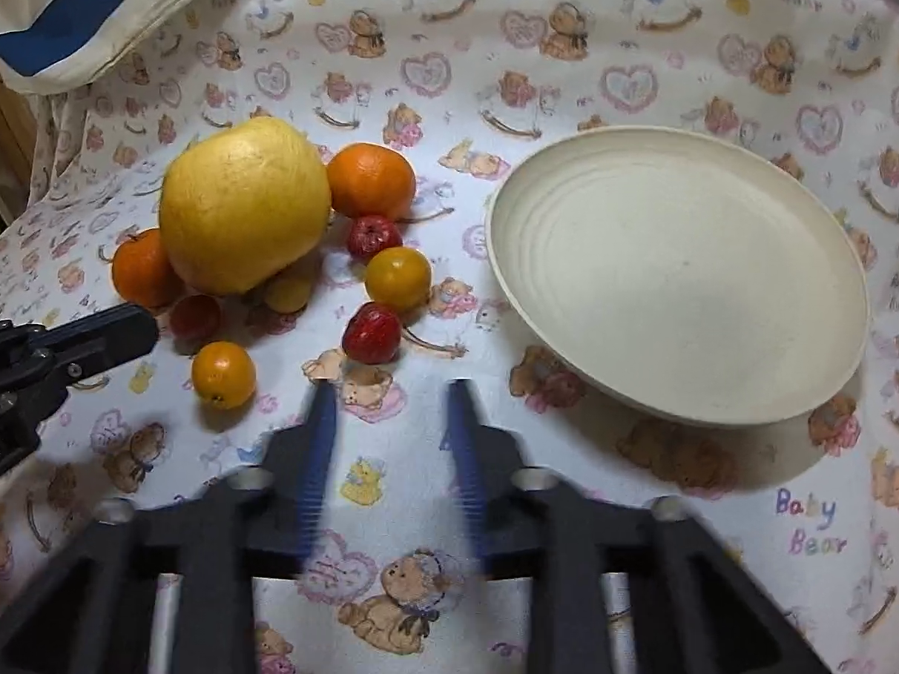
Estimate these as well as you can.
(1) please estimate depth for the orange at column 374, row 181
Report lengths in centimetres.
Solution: Roughly 22.4 cm
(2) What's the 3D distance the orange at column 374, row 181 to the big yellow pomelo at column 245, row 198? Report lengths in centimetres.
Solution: Roughly 7.1 cm
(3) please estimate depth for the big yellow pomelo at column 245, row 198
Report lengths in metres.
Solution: Roughly 0.175 m
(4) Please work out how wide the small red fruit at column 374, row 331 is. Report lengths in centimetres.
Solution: Roughly 2.1 cm
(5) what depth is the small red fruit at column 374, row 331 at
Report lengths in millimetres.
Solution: Roughly 173 mm
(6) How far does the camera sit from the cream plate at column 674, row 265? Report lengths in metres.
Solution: Roughly 0.183 m
